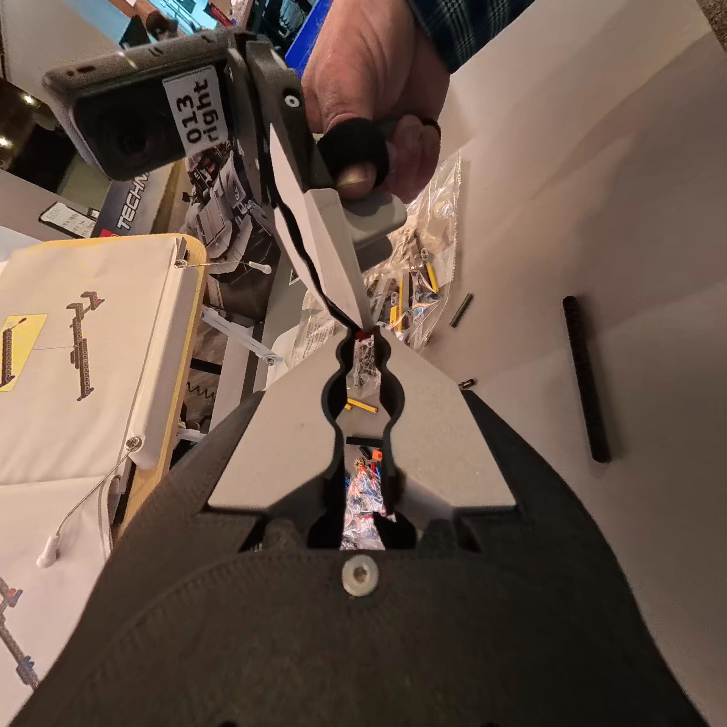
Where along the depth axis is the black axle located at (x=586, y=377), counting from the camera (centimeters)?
18.1
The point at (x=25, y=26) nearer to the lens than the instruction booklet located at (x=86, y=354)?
no
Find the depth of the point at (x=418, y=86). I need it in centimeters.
18.1
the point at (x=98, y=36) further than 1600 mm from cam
yes
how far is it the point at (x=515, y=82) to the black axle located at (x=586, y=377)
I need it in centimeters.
29.5
